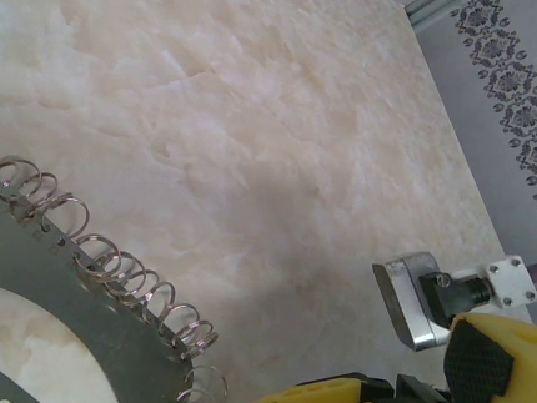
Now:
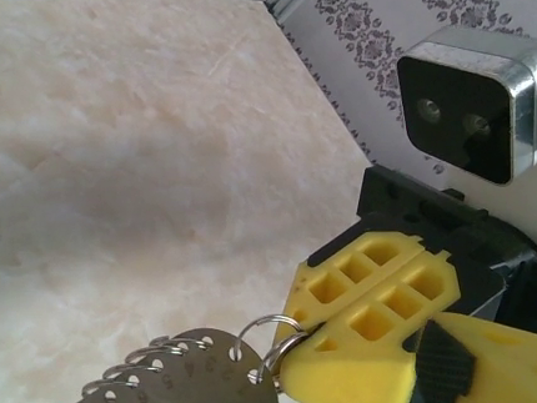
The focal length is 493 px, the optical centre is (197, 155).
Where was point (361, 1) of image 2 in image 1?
[509, 30]
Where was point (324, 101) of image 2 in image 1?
[446, 118]
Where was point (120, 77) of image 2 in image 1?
[275, 25]
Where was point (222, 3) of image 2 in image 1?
out of view
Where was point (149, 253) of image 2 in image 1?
[277, 193]
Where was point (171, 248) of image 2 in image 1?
[297, 197]
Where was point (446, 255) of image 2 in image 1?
moved
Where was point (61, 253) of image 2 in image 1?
[204, 161]
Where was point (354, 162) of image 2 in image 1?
[465, 186]
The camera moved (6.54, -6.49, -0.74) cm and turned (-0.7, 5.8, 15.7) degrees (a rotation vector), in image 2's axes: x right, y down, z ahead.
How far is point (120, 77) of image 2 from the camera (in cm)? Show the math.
Match in image 1: (275, 25)
Lens distortion: small
Corrected for the turn = (275, 25) rotated by (0.7, -5.8, -15.7) degrees = (187, 10)
Disparity in x = 187 - 120 = 67 px
Pixels from centre = 187 - 197 = -10 px
Depth = (focal length * move right - pixels from centre * move ahead) / disparity = (493 * 6.54 - (-10) * (-0.74)) / 67 = (3224.22 - 7.4) / 67 = 3216.82 / 67 = 48.0 cm
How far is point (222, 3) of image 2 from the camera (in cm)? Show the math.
Match in image 1: out of view, so can't triangulate
Estimated depth ~ 72.3 cm
